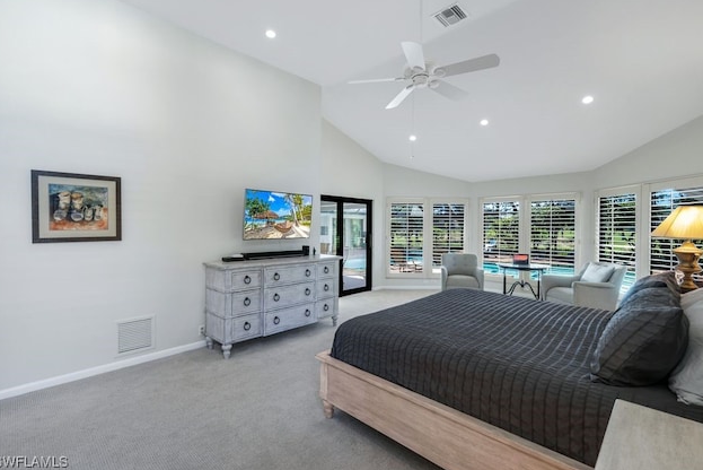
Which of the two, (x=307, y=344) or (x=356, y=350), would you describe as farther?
(x=307, y=344)

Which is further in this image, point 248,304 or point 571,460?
point 248,304

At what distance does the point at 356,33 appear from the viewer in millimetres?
3660

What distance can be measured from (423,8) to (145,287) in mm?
3927

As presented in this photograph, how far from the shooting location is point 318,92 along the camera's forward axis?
16.4ft

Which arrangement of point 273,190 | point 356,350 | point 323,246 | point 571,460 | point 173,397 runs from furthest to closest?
point 323,246 > point 273,190 > point 173,397 > point 356,350 > point 571,460

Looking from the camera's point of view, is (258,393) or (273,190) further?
(273,190)

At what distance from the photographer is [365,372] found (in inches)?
88.2

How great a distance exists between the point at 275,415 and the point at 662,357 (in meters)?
2.34

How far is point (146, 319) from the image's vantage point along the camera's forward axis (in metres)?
3.47

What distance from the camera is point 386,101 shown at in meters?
4.93

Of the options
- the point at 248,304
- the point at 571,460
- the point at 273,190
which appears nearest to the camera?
the point at 571,460

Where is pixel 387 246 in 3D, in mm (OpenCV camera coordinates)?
(802, 263, 7443)

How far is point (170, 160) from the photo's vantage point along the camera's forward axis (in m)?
3.60

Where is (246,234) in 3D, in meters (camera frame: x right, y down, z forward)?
(-1.27, -0.01, 4.06)

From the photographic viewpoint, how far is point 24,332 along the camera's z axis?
2813 mm

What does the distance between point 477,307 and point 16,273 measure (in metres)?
3.88

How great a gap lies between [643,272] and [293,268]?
17.0 feet

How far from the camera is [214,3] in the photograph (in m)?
3.28

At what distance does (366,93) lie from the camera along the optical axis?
4841mm

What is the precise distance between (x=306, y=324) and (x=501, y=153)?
14.2ft

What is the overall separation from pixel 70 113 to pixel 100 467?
2845mm

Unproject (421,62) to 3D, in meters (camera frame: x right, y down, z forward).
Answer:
(0.59, -1.45, 2.81)
